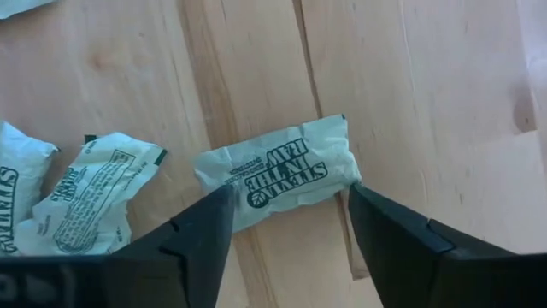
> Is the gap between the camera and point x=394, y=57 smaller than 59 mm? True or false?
False
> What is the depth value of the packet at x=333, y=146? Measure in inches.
Roughly 4.0 in
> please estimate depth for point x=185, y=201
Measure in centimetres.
Roughly 10.8 cm
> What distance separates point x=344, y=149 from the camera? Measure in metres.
Roughly 0.102 m
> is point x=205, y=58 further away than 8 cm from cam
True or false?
True
